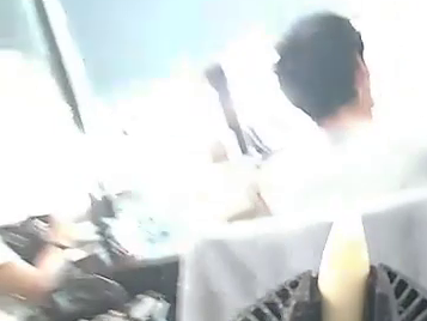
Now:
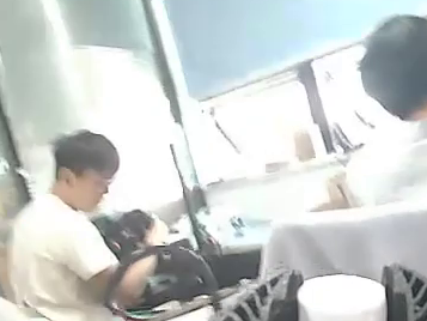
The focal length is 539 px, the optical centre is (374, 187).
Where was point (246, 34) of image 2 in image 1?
[151, 35]
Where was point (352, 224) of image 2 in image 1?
[272, 234]
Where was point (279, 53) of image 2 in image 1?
[187, 55]
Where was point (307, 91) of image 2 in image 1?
[219, 94]
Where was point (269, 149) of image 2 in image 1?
[180, 153]
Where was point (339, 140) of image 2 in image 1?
[254, 144]
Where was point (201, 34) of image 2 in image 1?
[101, 34]
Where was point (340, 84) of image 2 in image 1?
[252, 87]
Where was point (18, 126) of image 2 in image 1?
out of view
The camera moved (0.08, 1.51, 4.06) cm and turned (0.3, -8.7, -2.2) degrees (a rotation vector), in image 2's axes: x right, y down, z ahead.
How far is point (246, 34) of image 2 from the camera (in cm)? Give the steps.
Match in image 1: (151, 35)
Lens distortion: small
Corrected for the turn = (151, 35) rotated by (-0.3, 8.7, 2.2) degrees = (248, 39)
Shift in y = 39 - 34 = 5 px, too small to triangulate
Depth ≈ 262.9 cm
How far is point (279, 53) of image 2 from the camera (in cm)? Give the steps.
Match in image 1: (187, 55)
Lens distortion: small
Corrected for the turn = (187, 55) rotated by (-0.3, 8.7, 2.2) degrees = (280, 58)
Shift in y = 58 - 53 = 5 px, too small to triangulate
Depth ≈ 254.3 cm
